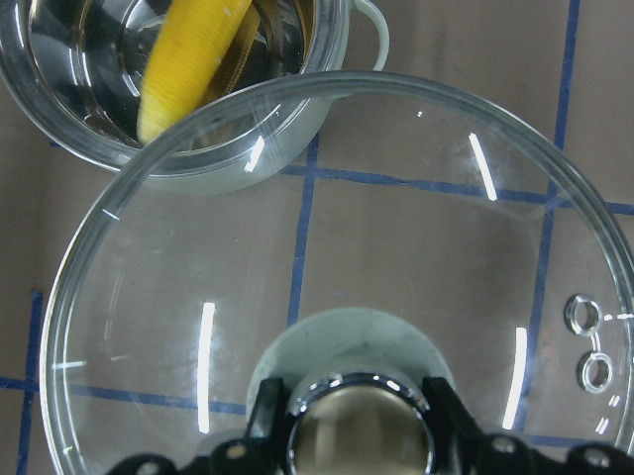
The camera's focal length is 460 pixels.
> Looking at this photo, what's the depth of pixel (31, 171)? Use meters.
0.438 m
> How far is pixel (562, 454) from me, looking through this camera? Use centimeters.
45.3 cm
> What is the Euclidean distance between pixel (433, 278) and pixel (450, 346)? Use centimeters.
6.9 cm
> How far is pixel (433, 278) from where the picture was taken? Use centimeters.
44.6 cm
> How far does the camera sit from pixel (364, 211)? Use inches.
17.5 in
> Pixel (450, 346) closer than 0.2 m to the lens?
Nope
